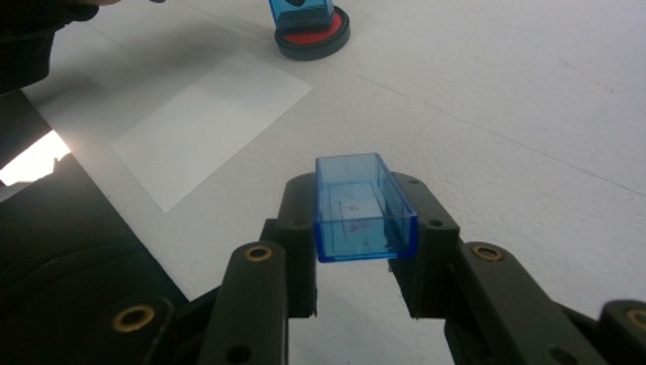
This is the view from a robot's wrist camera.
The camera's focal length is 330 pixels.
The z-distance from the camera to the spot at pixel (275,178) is 8.9 inches.
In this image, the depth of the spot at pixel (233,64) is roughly 12.2 inches.
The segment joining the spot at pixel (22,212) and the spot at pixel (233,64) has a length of 8.2 inches.
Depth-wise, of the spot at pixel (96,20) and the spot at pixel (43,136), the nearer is the spot at pixel (43,136).
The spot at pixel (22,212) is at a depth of 10.0 inches.
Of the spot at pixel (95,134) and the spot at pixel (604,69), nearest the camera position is the spot at pixel (604,69).
